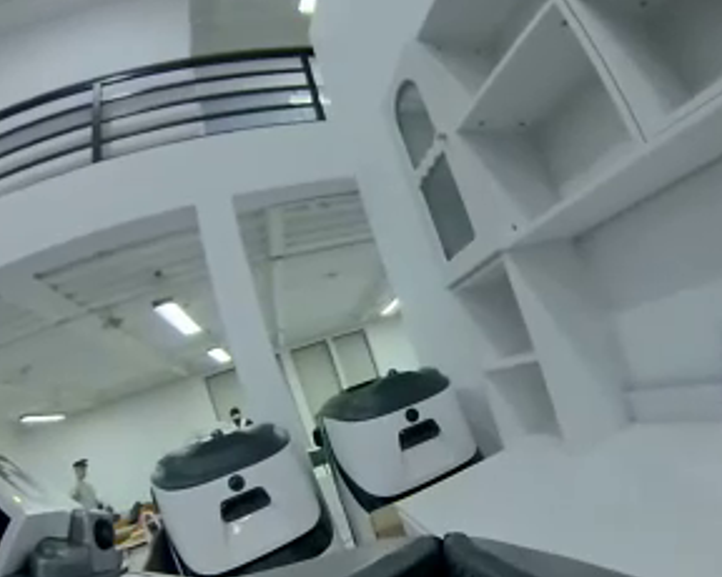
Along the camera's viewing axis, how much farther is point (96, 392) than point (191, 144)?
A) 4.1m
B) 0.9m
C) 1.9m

C) 1.9m

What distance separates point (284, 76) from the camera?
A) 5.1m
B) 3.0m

B) 3.0m

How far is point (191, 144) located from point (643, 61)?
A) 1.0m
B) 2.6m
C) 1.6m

B) 2.6m

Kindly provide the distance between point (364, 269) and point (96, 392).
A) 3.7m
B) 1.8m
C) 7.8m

A) 3.7m

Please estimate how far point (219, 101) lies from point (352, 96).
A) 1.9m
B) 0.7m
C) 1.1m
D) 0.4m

C) 1.1m

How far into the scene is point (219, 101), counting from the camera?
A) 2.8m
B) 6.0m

A) 2.8m

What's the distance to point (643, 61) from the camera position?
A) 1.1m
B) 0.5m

B) 0.5m

